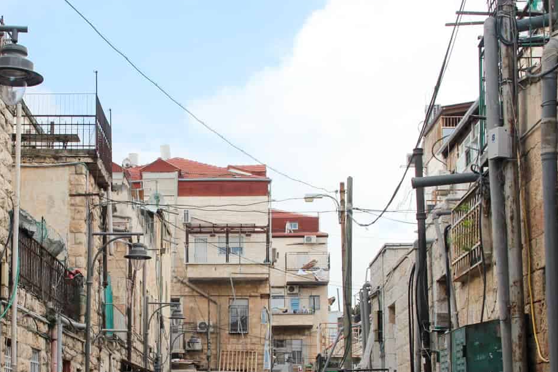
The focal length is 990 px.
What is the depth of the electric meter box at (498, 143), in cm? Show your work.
Edges: (498, 126), (498, 159)
Actual size ≈ 30.8 cm
Size in pixels = 159 - 126 = 33 px
Distance from the camera = focal length × actual size / size in pixels = 990 × 30.8 / 33 = 924.0 cm
